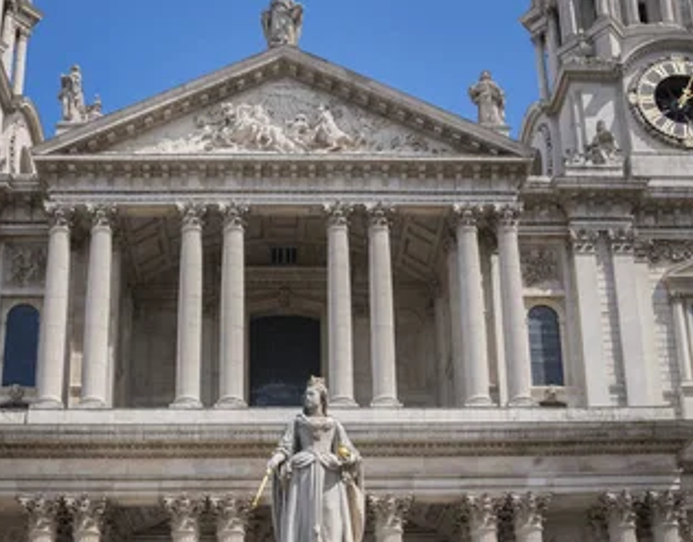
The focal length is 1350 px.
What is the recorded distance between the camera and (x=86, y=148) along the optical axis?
126ft

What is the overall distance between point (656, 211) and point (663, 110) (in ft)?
15.3

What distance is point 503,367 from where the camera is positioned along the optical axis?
37772mm

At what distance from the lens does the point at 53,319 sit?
3653 centimetres

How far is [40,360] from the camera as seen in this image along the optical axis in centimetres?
3614

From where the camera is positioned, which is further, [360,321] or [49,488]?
[360,321]

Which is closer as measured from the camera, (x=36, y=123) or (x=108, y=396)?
(x=108, y=396)

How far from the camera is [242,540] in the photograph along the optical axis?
33232 millimetres

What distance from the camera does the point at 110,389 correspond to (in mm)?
37253

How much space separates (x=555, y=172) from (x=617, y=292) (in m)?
7.38

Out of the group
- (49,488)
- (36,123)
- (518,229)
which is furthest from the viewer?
(36,123)

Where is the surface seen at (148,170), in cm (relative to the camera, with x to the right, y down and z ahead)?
(-565, -287, 3810)

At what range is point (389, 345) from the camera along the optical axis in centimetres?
3687

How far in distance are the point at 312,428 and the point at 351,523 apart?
1309 millimetres

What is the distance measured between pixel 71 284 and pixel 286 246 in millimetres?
7243

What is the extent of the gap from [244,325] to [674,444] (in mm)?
12591

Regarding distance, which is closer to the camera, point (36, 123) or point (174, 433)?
point (174, 433)

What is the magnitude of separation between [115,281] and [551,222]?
13.1m

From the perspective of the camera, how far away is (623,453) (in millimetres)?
34772

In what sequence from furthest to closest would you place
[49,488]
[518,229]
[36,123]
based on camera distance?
1. [36,123]
2. [518,229]
3. [49,488]

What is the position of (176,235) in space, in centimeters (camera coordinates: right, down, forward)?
(-514, -106, 4056)

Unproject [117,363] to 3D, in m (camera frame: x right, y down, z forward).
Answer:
(-6.81, 2.74, 39.85)

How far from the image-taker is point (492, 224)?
38.9m
